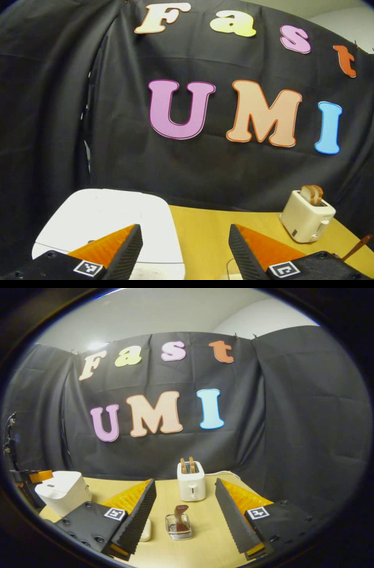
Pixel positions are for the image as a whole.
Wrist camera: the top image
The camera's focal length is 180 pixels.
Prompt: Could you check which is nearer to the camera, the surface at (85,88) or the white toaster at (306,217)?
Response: The white toaster at (306,217).

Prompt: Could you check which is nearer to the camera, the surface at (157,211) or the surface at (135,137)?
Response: The surface at (157,211).

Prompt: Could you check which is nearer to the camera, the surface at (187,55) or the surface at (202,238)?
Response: The surface at (202,238).

